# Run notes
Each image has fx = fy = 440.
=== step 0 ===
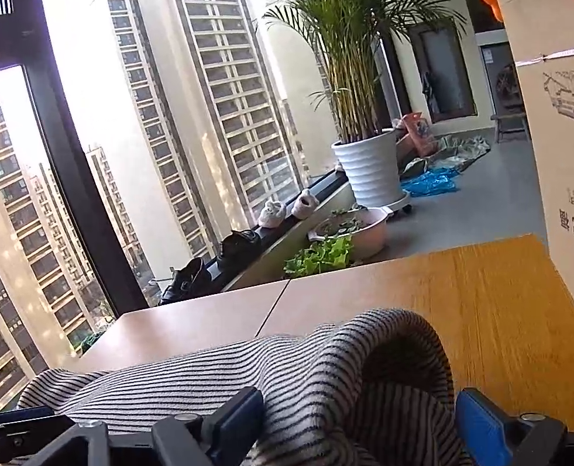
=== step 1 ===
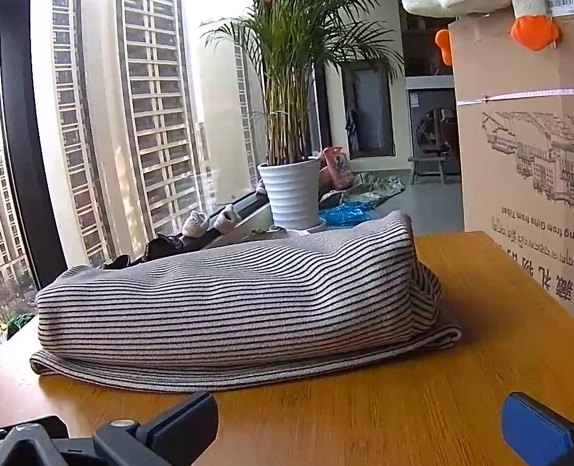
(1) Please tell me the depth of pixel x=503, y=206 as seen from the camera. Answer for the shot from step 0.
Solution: 1.88 meters
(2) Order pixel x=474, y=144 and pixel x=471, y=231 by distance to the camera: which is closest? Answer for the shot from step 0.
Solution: Pixel x=471, y=231
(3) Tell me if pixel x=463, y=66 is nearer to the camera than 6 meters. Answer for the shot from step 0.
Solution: Yes
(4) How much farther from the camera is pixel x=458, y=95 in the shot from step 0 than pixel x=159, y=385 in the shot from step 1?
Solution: 3.36 meters
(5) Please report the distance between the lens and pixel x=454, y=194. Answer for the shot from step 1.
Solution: 3.02 meters
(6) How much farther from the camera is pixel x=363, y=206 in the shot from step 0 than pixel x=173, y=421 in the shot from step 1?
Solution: 2.11 meters
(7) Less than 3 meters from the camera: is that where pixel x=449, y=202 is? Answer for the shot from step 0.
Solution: Yes
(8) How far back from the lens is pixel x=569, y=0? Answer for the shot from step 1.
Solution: 0.54 meters
